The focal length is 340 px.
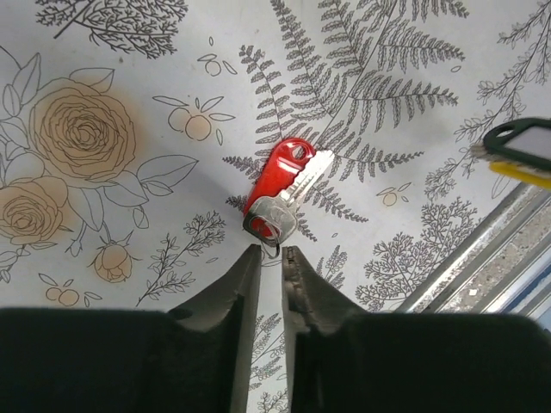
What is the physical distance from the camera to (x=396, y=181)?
168 millimetres

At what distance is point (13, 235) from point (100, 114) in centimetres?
6.3

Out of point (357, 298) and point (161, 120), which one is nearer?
point (161, 120)

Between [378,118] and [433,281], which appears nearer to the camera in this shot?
[378,118]

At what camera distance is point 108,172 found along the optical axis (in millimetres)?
137

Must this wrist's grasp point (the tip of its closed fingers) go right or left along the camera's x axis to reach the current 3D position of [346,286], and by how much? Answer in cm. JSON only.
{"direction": "right", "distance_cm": 4.1}

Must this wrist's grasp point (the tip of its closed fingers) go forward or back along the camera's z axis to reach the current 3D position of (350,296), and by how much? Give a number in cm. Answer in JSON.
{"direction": "forward", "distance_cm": 3.6}

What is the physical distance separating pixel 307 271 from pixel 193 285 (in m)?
0.076

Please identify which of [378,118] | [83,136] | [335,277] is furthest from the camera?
[335,277]

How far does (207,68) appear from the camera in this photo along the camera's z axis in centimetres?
13.3

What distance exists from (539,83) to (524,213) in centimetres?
7.2

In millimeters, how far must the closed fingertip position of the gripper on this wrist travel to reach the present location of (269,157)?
42

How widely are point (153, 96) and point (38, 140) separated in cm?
4.7

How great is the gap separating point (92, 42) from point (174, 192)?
0.063 metres

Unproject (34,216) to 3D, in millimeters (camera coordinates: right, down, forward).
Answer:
(-100, 2, 137)

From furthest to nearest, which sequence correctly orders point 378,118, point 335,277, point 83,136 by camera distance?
point 335,277
point 378,118
point 83,136

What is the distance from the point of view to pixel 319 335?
0.042m

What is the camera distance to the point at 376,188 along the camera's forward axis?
167mm

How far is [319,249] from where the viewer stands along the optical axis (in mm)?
171

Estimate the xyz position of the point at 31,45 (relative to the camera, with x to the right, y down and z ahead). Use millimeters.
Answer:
(-88, -59, 118)

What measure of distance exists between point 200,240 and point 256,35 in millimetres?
91

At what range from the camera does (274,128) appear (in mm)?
146

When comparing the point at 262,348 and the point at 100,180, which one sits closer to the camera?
the point at 100,180

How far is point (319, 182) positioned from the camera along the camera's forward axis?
0.159 meters

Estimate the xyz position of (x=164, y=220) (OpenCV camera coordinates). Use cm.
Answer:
(-5.1, 0.4, 14.9)

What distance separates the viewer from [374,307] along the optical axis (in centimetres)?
19.2

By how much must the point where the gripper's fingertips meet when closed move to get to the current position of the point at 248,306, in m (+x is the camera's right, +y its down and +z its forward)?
(-0.004, 0.007, -0.060)
